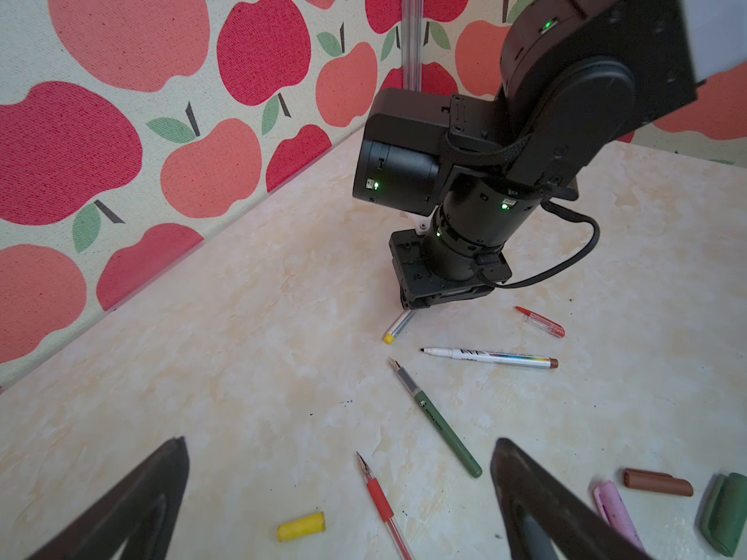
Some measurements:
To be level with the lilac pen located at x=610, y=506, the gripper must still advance 7.7 cm.
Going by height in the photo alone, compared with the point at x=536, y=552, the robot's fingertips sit higher.
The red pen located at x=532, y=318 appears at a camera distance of 35.5 cm.
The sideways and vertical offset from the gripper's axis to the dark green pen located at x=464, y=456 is 11.5 cm to the right and 17.3 cm down.
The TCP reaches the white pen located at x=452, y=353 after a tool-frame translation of 12.8 cm to the right, 13.8 cm down and 20.7 cm forward.
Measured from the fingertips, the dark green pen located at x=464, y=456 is 24.0 cm away.
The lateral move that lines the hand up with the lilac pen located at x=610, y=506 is 21.3 cm to the right.
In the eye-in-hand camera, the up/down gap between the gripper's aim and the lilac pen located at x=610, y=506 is 17.1 cm down.
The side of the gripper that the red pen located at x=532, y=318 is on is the right.
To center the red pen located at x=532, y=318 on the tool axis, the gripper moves 22.5 cm to the right and 11.3 cm down.
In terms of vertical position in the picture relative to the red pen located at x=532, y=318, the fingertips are further down.
